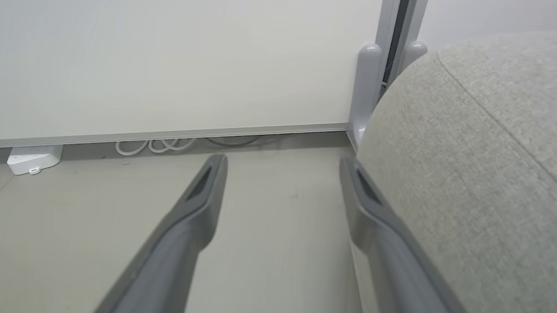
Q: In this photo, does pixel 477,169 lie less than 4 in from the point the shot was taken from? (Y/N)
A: N
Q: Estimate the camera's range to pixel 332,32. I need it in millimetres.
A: 464 mm
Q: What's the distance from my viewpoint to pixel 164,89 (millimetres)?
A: 516 mm
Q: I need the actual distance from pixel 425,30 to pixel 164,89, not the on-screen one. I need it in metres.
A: 0.472 m
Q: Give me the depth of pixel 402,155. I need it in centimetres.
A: 20.4 cm
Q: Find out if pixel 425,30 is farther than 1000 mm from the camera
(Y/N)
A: N
